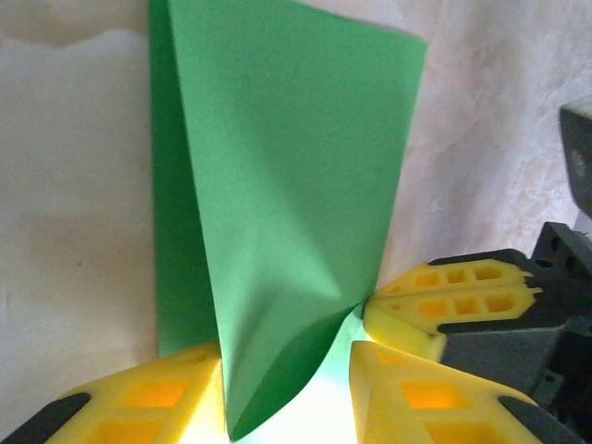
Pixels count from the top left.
### depth check: the spot at pixel (217,128) beyond the paper at (296,166)?
(1) No (2) Yes
1

### The paper at (296,166) from the spot at pixel (120,288), distance?
(1) 4 in (2) 2 in
2

### How far back from the lens is the spot at pixel (522,97)?
(1) 8 in (2) 20 in (3) 13 in
1

### Work out how far the spot at pixel (89,166) is from the camera's viewpoint.
(1) 3 in (2) 4 in
1

